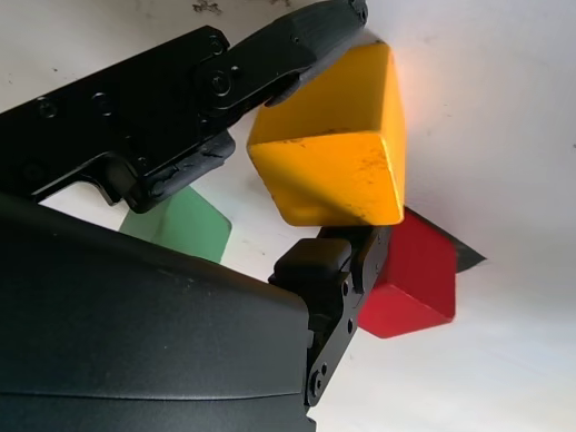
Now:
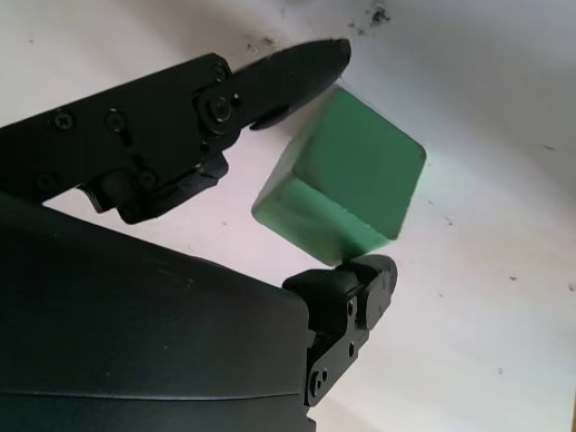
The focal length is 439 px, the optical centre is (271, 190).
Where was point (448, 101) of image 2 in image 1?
[220, 178]
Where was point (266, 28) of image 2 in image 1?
hidden
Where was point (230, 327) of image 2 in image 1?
on the gripper
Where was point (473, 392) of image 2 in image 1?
[339, 381]
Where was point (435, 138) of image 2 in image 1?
[223, 201]
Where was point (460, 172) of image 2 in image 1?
[247, 219]
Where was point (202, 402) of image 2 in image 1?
on the gripper
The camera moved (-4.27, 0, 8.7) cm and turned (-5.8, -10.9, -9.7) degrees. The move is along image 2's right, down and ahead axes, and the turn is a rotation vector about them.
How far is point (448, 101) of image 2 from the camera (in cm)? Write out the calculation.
In image 1: (220, 178)
Lens distortion: small
Without the rotation = (220, 178) rotated by (5.8, 10.9, 9.7) degrees = (310, 132)
Disparity in x = 310 - 448 = -138 px
Pixels from centre = 310 - 271 = 39 px
Depth = (focal length * move right - pixels from centre * move ahead) / disparity = (439 * (-4.27) - 39 * 8.7) / (-138) = (-1874.53 - 339.3) / (-138) = -2213.83 / (-138) = 16.0 cm
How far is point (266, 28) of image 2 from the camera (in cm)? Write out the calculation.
In image 1: hidden, so can't triangulate
Depth ≈ 17.0 cm
